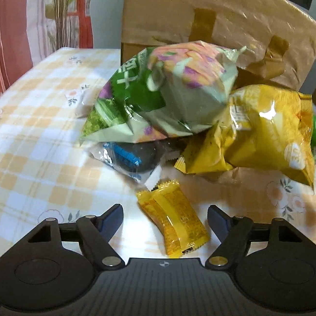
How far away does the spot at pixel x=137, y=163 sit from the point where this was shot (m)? 0.162 meters.
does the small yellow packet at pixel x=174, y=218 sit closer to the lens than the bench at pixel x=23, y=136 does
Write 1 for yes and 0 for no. 1
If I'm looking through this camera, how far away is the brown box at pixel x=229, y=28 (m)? 0.190 meters.
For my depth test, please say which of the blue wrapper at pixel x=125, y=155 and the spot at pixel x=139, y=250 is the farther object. The blue wrapper at pixel x=125, y=155.
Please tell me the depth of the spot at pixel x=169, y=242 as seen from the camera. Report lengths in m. 0.134 meters.
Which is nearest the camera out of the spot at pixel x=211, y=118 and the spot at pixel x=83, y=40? The spot at pixel x=211, y=118.
